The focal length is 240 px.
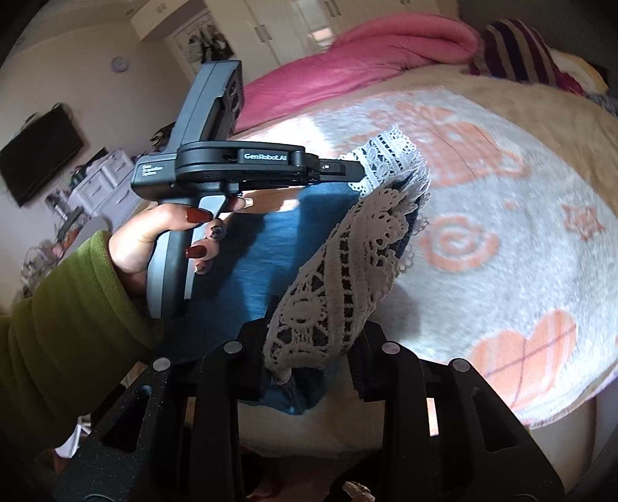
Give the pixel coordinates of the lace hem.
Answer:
[347,270]

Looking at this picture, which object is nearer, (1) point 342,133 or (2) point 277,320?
(2) point 277,320

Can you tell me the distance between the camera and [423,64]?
31.04 inches

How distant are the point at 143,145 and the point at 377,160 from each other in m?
2.605

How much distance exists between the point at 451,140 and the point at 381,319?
0.942 ft

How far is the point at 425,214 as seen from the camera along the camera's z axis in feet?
0.702

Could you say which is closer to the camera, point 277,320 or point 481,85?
point 277,320

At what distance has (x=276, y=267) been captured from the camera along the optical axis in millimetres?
242

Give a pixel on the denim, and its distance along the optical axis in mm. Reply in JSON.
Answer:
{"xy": [277, 239], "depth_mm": 272}

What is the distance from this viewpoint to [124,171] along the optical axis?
4.369 ft

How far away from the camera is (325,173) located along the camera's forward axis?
17.8 cm

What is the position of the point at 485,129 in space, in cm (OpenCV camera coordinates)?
(28.2, -18.6, 26.7)

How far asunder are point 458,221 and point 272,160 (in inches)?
6.85

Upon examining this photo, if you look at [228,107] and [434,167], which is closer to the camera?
[228,107]

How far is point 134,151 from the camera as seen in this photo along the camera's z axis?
1728 mm

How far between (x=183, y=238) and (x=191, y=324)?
0.127m

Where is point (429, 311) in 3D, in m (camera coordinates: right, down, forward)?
(0.087, 0.047, 0.152)

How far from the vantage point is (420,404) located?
0.049 m

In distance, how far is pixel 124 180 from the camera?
1.329m
